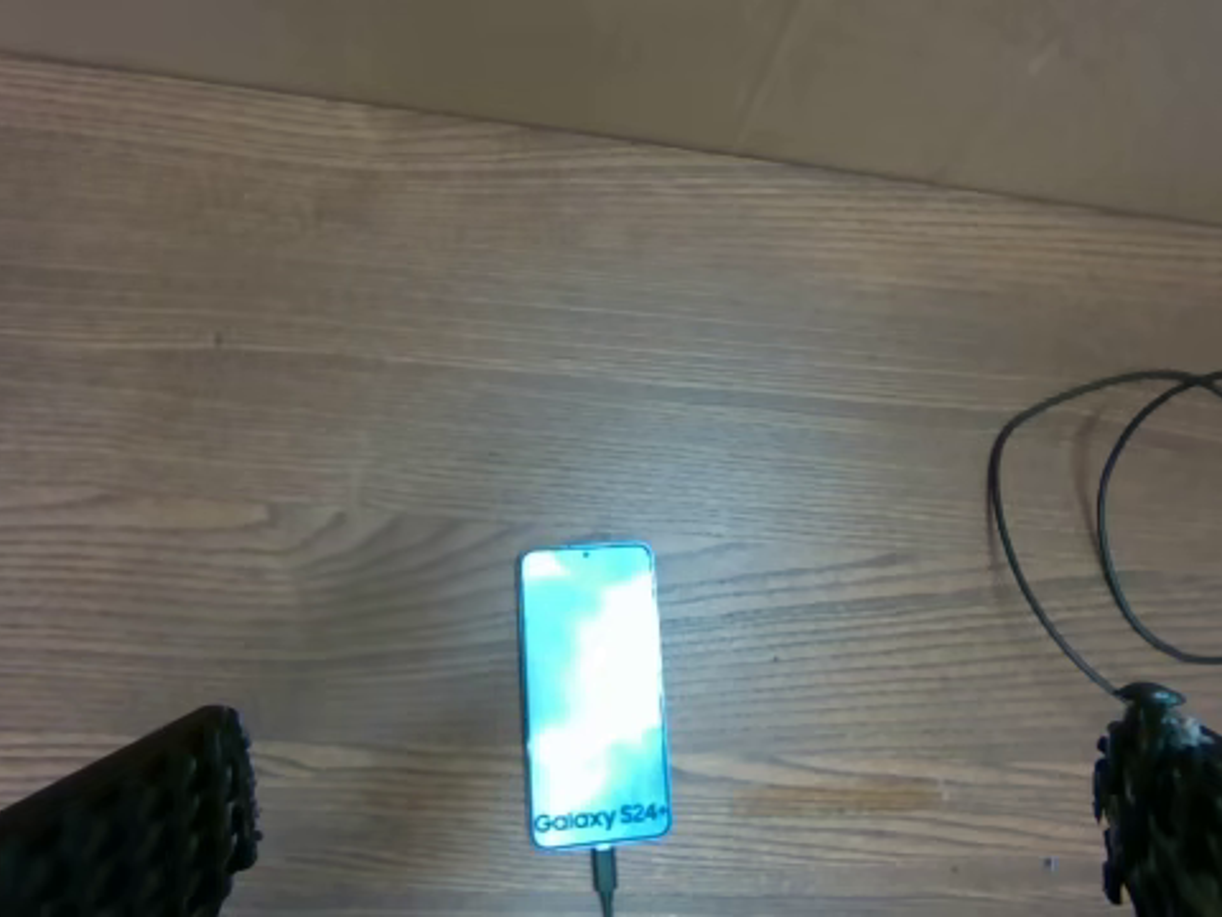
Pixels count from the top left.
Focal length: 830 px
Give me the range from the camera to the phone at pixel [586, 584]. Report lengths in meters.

0.465 m

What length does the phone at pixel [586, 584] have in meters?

0.160 m

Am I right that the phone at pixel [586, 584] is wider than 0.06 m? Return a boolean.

true

